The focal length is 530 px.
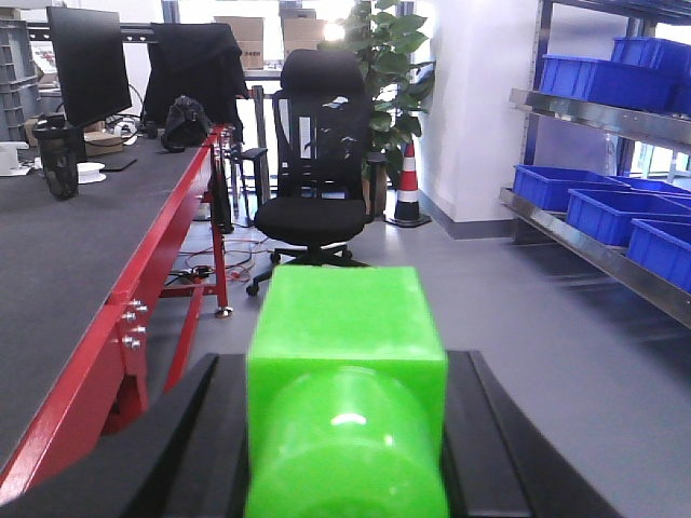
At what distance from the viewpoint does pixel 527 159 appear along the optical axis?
9.228 feet

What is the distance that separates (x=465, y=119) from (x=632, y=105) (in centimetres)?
82.7

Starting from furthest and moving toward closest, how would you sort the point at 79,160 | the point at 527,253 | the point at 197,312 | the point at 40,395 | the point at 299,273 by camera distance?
1. the point at 527,253
2. the point at 197,312
3. the point at 79,160
4. the point at 40,395
5. the point at 299,273

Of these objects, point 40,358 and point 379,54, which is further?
point 379,54

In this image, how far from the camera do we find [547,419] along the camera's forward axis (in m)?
1.635

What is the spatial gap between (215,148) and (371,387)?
2.023 metres

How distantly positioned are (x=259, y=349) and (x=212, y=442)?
0.058ft

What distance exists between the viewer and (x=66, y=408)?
596mm

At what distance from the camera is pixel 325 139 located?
8.519 feet

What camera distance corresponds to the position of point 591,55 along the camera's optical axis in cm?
272.8

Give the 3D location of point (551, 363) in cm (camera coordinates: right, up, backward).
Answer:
(78.0, -45.9, -191.8)

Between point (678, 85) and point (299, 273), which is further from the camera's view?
point (678, 85)

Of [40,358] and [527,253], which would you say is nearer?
[40,358]

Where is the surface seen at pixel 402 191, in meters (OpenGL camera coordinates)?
(0.418, 0.260, -3.200)

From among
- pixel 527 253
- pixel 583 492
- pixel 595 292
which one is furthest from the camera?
pixel 527 253

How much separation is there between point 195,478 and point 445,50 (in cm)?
317.7

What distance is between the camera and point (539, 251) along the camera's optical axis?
9.463 ft

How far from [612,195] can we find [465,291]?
747mm

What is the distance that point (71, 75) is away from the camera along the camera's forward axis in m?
1.396

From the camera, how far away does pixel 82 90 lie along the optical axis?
1.460m

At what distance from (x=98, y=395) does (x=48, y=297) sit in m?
0.240

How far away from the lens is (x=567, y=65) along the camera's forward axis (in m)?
2.216

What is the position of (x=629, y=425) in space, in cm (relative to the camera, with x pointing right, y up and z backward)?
(89.4, -57.5, -161.7)
